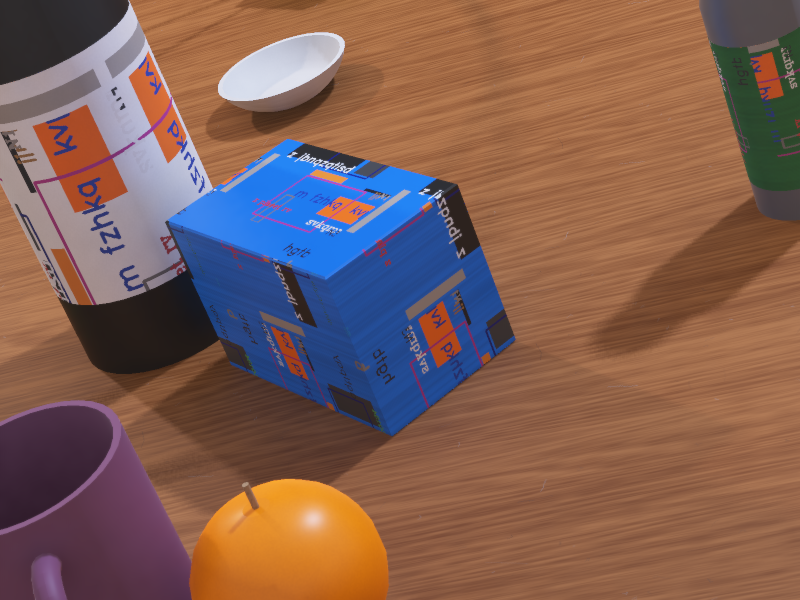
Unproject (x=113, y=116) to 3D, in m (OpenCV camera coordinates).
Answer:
(-0.125, -0.080, 0.861)

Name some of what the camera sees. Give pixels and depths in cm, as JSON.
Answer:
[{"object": "box", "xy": [344, 281], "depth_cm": 76.9}]

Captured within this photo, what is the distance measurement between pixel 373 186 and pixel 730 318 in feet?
0.511

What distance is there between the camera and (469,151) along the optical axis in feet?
3.271

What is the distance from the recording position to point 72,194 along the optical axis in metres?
0.870

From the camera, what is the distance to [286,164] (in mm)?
863

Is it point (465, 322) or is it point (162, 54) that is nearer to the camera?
point (465, 322)

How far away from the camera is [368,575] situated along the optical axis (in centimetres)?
66.9

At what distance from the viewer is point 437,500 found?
2.474 feet

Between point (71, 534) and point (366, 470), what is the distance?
0.156 m

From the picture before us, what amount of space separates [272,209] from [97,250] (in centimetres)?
10.0

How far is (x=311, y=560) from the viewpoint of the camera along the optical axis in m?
0.657

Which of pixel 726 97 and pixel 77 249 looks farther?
pixel 77 249

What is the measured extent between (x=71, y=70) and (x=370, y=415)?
199 millimetres

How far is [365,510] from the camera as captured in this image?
765 millimetres

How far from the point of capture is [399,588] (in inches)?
28.20

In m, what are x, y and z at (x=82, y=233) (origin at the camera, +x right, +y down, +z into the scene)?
(-0.142, -0.030, 0.881)

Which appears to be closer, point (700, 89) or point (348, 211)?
point (348, 211)
